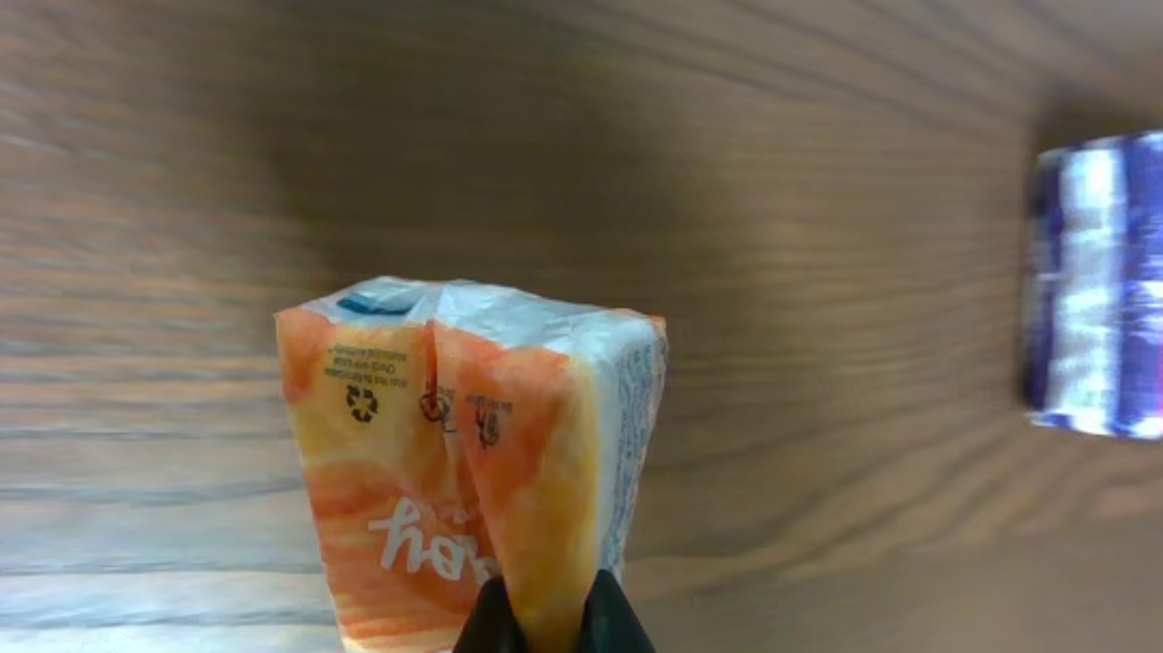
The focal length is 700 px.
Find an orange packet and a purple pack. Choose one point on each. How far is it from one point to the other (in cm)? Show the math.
Orange packet: at (480, 459), depth ≈ 8.2 cm
Purple pack: at (1131, 290), depth ≈ 29.3 cm
Gap across the image ≈ 26.5 cm
Depth gap = 29.3 - 8.2 = 21.1 cm
Straight-line distance = √(gap across the image² + depth gap²) = √(26.5² + 21.1²) = 33.9 cm
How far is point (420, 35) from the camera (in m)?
0.207
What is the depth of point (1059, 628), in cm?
37.1
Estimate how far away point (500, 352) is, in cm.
8.1
